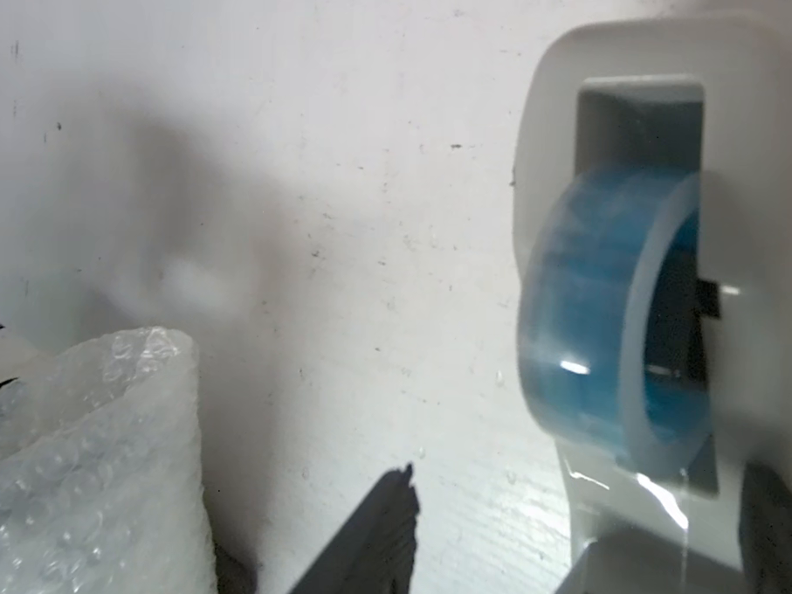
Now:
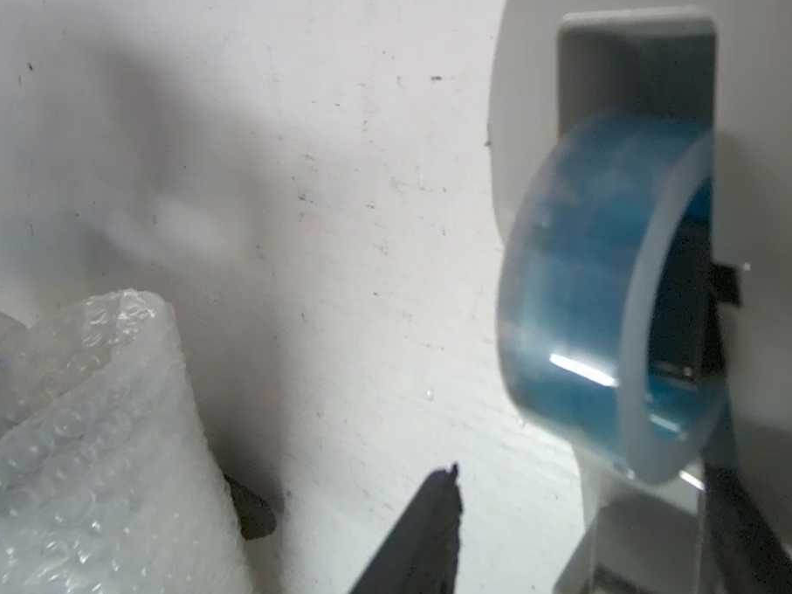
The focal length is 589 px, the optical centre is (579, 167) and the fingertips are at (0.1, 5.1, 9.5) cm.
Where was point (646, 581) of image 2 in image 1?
out of view
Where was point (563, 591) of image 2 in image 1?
out of view
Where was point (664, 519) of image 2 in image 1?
[649, 550]
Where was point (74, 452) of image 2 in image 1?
[93, 470]
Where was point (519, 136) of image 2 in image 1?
[539, 178]
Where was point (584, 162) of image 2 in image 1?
[592, 197]
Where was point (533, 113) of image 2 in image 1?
[553, 158]
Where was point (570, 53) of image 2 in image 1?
[586, 111]
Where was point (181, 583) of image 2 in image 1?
out of view
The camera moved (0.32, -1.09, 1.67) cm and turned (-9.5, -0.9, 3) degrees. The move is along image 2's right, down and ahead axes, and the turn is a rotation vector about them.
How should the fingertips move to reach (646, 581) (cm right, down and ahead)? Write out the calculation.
Same point in image 1: out of view, so can't triangulate
Estimated depth ≈ 10.3 cm
Right of the camera ≈ 1.2 cm
Down from the camera ≈ 6.8 cm
Offset = (right, down, depth) − fingertips = (1.2, 6.8, 10.3) − (0.1, 5.1, 9.5) = (1.1, 1.7, 0.8) cm
Would closing now pinch that exact spot? no
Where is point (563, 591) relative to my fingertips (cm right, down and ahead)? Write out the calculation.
Same point in image 1: out of view, so can't triangulate
Estimated depth ≈ 10.4 cm
Right of the camera ≈ -0.3 cm
Down from the camera ≈ 7.0 cm
Offset = (right, down, depth) − fingertips = (-0.3, 7.0, 10.4) − (0.1, 5.1, 9.5) = (-0.4, 1.9, 0.9) cm
Would closing now pinch that exact spot? no
